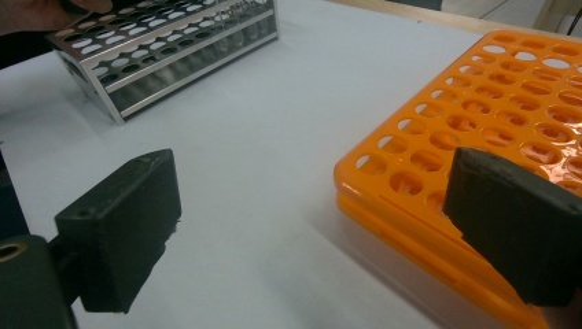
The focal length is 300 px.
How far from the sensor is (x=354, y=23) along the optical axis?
0.435m

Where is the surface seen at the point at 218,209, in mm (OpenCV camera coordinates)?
(-54, 34, 225)

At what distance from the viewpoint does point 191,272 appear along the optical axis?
0.626 feet

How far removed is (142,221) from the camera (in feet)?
0.234

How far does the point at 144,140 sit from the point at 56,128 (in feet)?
0.374

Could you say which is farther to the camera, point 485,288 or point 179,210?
point 485,288

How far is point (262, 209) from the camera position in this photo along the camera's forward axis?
22.1 cm

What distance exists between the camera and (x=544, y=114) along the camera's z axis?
19.1 centimetres

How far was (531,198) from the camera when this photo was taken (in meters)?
0.065

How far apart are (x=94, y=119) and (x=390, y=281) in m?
0.332

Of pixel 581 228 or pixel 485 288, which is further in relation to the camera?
pixel 485 288

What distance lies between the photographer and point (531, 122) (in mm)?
187

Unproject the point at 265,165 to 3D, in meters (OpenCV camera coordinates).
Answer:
(-0.021, 0.001, 0.252)

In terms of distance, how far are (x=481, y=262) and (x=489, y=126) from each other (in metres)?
0.098

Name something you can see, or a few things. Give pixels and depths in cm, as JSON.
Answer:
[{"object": "orange rack", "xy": [507, 117], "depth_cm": 19.5}]

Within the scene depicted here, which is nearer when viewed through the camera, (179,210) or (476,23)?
(179,210)

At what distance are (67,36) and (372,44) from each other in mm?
346

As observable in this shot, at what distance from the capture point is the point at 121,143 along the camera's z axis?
291mm
